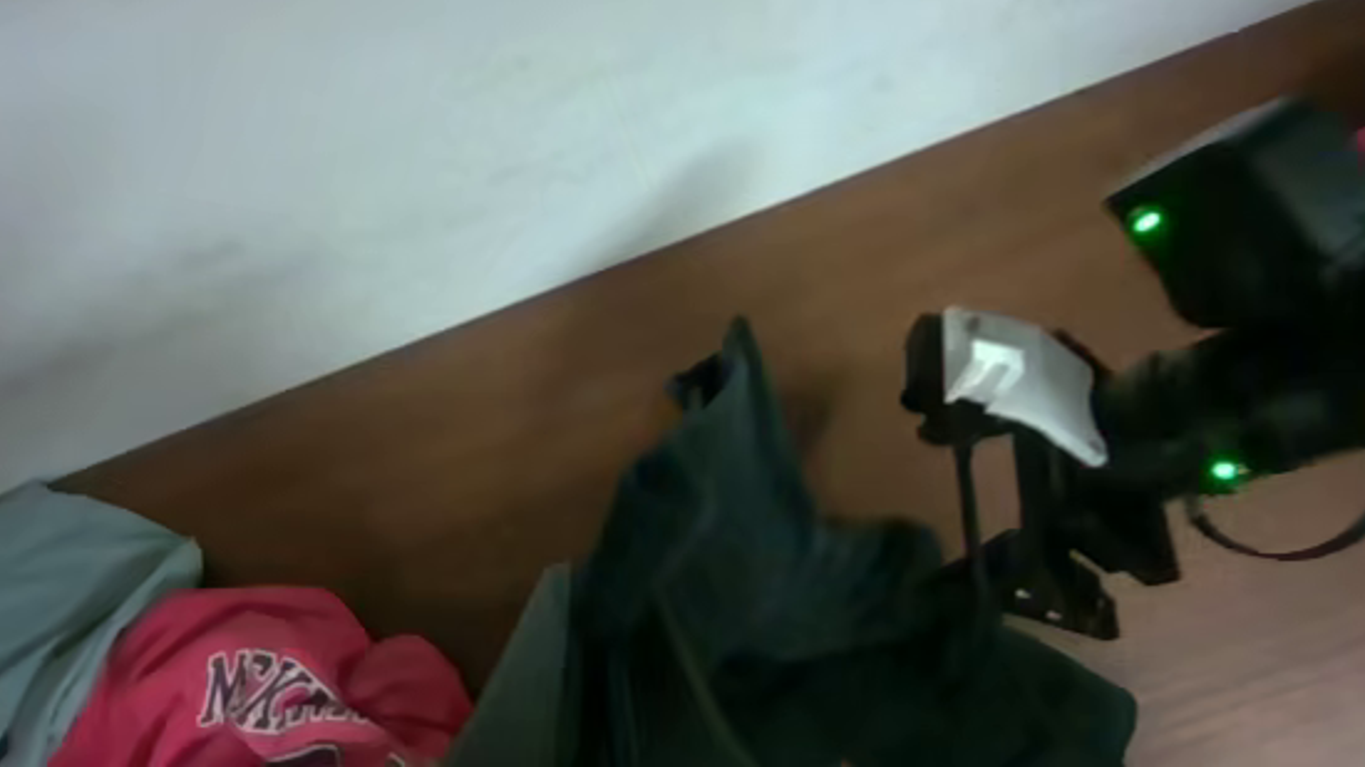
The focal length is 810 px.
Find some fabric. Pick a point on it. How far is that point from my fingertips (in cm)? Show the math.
Where the fingertips would meet: at (597, 606), depth ≈ 9.5 cm
Fabric: at (251, 681), depth ≈ 45.2 cm
Ahead = object depth - fingertip depth = 45.2 - 9.5 = 35.7 cm
Right of the fingertips ≈ -19.9 cm
Down from the fingertips ≈ 17.0 cm
Total distance = √(ahead² + right² + down²) = √(35.7² + (-19.9)² + 17.0²) = 44.3 cm
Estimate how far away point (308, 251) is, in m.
0.503
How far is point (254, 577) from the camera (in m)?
0.558
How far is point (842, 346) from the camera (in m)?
0.580
